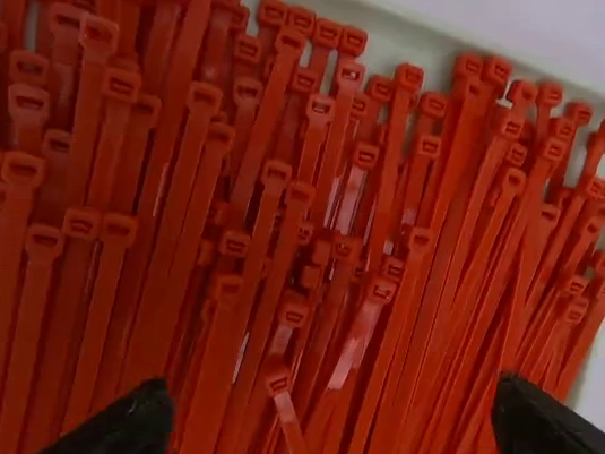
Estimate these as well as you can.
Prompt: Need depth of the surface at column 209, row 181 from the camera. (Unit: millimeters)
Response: 137mm

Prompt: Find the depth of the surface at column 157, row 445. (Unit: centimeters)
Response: 7.6cm

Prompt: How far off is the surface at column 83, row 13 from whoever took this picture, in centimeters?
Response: 12.6cm

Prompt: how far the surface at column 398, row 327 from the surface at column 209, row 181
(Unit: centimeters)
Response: 8.3cm

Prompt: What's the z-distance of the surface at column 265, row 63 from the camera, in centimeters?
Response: 14.5cm

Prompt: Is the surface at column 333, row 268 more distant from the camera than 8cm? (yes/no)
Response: Yes

